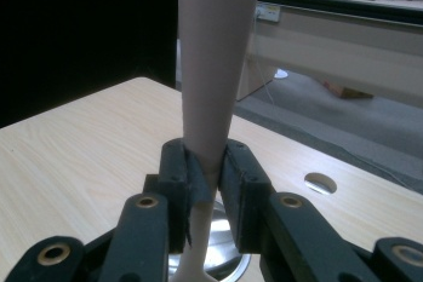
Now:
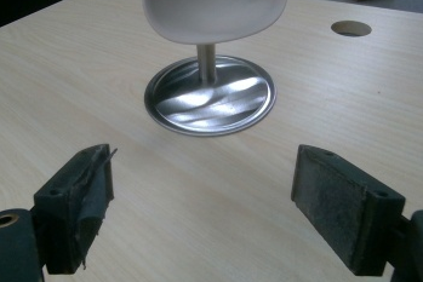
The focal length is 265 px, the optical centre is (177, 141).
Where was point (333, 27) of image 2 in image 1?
[306, 178]
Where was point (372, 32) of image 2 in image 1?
[337, 190]
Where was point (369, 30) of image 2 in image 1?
[334, 188]
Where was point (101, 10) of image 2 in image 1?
[111, 119]
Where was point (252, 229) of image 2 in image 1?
out of view
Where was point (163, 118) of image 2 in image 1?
hidden
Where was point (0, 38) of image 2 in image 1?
[18, 134]
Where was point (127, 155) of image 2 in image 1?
out of view
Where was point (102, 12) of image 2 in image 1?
[112, 122]
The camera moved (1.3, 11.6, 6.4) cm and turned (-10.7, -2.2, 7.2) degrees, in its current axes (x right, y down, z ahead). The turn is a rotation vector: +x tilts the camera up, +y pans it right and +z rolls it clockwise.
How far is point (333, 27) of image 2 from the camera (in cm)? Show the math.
In image 1: (306, 178)
Lens distortion: small
Corrected for the turn = (306, 178) rotated by (10.7, 2.2, -7.2) degrees = (319, 111)
Disparity in y = 111 − 27 = 84 px
Pixels from centre = 111 − 141 = -30 px
Depth = (focal length × move down − pixels from centre × move ahead) / disparity = (265 × 11.6 − (-30) × 6.4) / 84 = (3074 − (-192)) / 84 = 3266 / 84 = 38.9 cm
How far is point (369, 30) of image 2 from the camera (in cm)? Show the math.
In image 1: (334, 188)
Lens distortion: small
Corrected for the turn = (334, 188) rotated by (10.7, 2.2, -7.2) degrees = (348, 118)
Disparity in y = 118 − 30 = 88 px
Pixels from centre = 118 − 141 = -23 px
Depth = (focal length × move down − pixels from centre × move ahead) / disparity = (265 × 11.6 − (-23) × 6.4) / 88 = (3074 − (-147.2)) / 88 = 3221.2 / 88 = 36.6 cm
